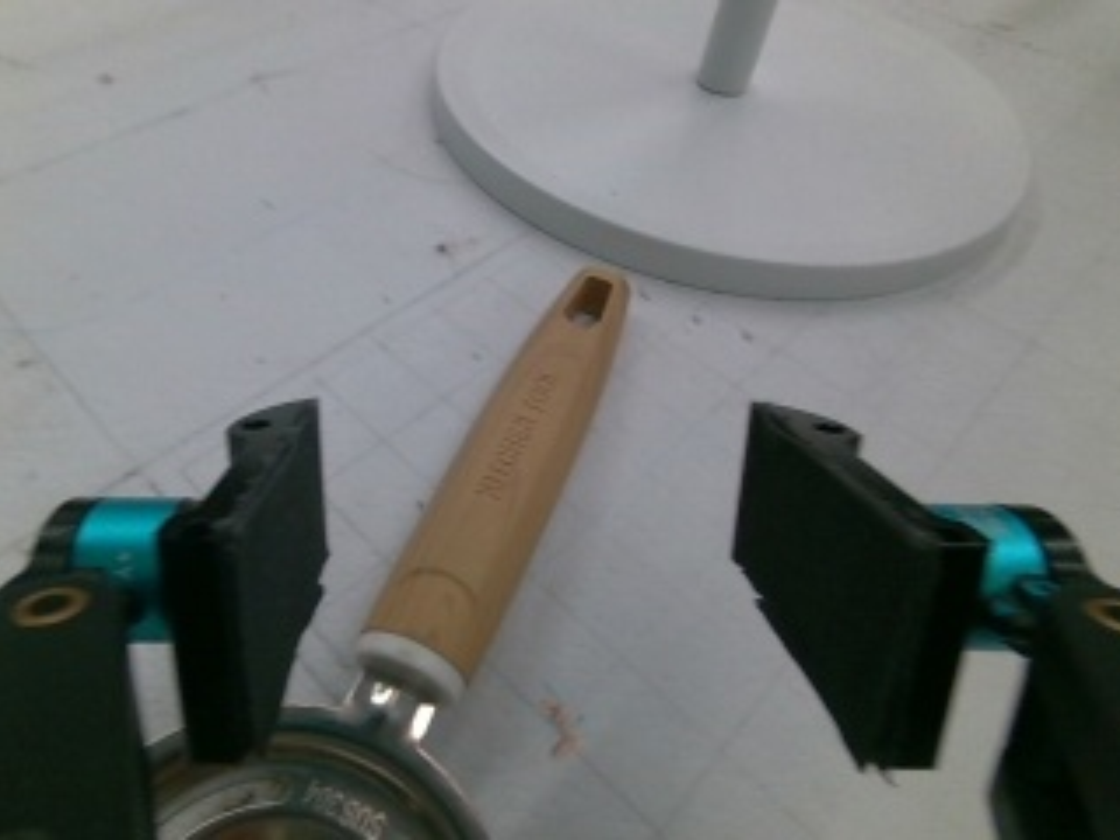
> How wide should I open the fingers to get around the wooden handle? (in millimetres)
21 millimetres
> How far is the wooden handle from me, looking through this camera? (in millimetres)
137 millimetres
